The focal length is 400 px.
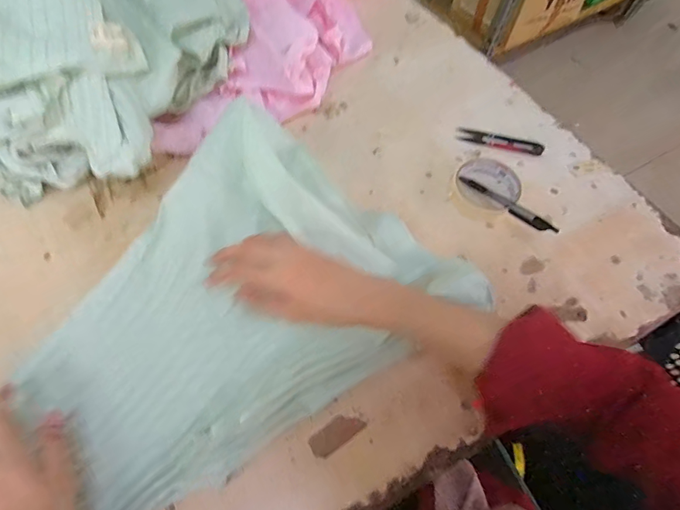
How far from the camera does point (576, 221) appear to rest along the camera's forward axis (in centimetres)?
52.0

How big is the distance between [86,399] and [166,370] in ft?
0.243

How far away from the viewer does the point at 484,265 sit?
1.602 feet

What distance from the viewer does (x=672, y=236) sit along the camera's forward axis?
0.516 meters

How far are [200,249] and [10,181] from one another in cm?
27.0

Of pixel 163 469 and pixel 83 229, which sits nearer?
pixel 163 469

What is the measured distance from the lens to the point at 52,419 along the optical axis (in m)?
0.335

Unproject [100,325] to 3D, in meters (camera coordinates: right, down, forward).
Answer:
(-0.245, 0.072, 0.396)

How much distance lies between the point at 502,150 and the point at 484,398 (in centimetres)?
34.7

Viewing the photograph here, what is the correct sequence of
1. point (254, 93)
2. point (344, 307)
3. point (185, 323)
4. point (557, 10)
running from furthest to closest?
point (557, 10) → point (254, 93) → point (185, 323) → point (344, 307)

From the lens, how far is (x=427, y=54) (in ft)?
2.122

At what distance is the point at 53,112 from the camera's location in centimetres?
42.9

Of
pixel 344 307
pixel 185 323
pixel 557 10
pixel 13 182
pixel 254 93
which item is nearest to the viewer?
pixel 344 307

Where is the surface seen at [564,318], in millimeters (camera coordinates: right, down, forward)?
(251, 72, 463)

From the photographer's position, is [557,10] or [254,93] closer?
[254,93]

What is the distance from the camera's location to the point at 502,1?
147.2 cm

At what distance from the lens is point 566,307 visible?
466 mm

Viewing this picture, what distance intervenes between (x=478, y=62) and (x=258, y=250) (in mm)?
501

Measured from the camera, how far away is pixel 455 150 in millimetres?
581

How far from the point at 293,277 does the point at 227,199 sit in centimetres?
12.9

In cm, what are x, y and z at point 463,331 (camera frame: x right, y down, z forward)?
(11.0, 6.9, 36.6)

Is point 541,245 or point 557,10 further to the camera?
point 557,10

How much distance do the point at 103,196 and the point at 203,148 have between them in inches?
6.75
